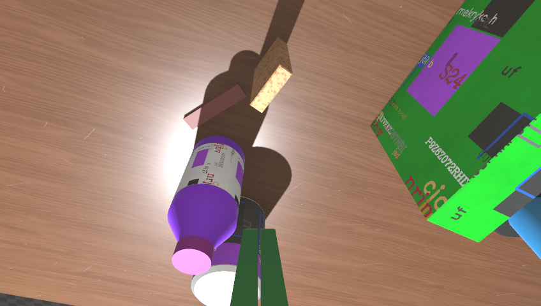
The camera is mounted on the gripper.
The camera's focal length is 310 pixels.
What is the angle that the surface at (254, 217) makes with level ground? 90°
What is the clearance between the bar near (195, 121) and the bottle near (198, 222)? 16 mm
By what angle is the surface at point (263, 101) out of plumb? 90°
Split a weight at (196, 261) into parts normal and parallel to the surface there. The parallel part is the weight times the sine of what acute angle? 0°
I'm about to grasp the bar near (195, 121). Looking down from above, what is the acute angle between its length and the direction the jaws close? 34°
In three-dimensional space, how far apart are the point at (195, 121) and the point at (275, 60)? 132 mm
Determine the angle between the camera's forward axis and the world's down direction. 32°
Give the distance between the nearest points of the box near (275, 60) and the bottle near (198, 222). 82 mm
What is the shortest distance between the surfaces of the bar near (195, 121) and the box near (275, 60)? 22 mm
